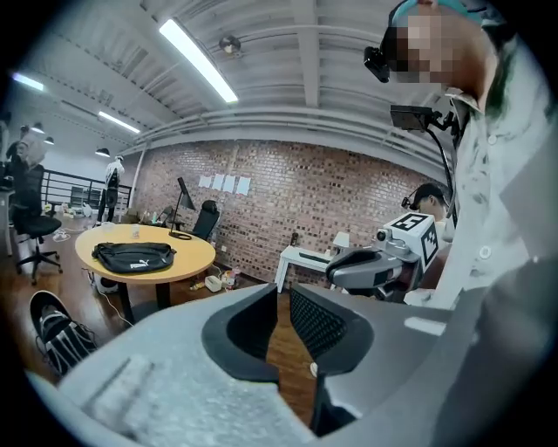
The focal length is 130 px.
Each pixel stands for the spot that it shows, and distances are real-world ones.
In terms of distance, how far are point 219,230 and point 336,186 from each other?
2.050 m

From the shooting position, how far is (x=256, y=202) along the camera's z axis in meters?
2.053

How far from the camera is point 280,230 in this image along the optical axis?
6.423 ft

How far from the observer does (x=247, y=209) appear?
2.084 metres

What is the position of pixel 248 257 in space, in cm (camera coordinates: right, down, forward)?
(-53.1, 61.7, 205.5)

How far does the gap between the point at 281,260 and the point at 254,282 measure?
2.986 feet

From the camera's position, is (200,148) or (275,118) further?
(200,148)

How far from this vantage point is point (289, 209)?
76.48 inches

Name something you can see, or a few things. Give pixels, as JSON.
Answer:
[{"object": "bag", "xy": [132, 257]}]

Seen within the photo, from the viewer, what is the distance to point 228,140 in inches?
87.86

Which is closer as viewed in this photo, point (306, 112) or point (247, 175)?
point (306, 112)

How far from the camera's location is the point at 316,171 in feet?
6.149

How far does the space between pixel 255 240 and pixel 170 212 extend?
2040 millimetres

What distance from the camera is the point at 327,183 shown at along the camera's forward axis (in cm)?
183.6

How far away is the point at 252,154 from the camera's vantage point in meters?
2.107

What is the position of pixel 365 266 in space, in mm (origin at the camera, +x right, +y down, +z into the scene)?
(113, 63, 152)

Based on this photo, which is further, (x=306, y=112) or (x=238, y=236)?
(x=238, y=236)

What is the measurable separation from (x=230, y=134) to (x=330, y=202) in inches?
88.58
